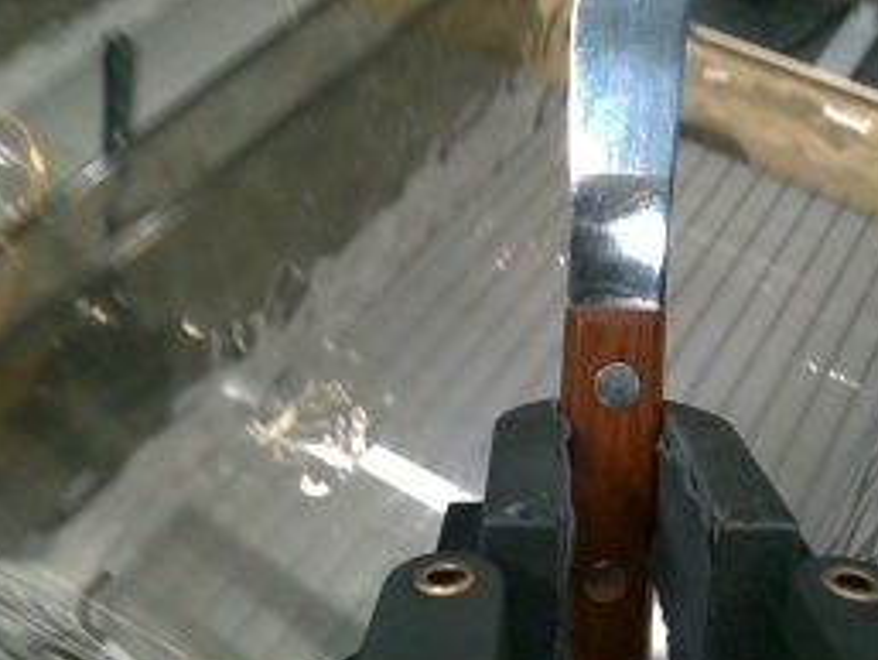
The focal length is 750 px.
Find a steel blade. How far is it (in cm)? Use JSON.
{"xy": [626, 100], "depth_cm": 8.3}
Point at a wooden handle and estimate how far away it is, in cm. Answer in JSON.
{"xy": [606, 494], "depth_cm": 8.9}
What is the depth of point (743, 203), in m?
0.256
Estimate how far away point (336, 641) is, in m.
0.181
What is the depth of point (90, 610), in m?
0.185
